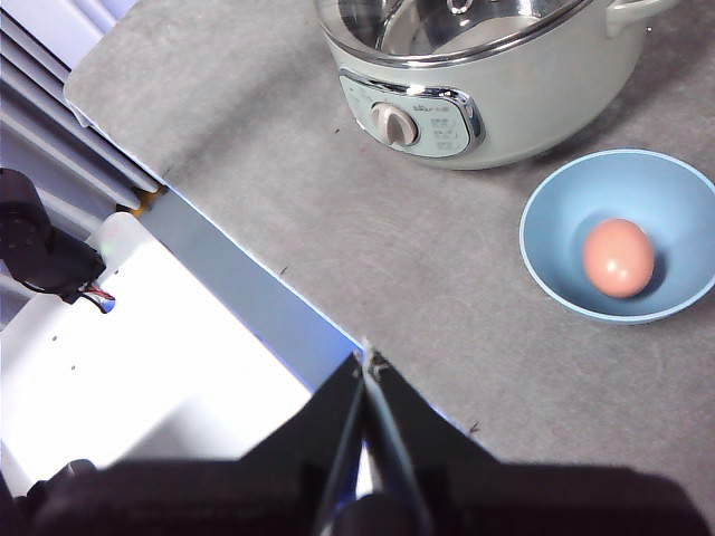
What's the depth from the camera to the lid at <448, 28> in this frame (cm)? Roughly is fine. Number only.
47
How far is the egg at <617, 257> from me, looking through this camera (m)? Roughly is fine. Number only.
0.33
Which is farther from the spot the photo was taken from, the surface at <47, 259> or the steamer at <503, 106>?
surface at <47, 259>
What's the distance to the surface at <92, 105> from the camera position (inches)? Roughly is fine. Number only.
27
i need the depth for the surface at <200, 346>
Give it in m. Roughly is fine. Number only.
0.47
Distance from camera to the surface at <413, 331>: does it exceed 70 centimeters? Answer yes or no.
no
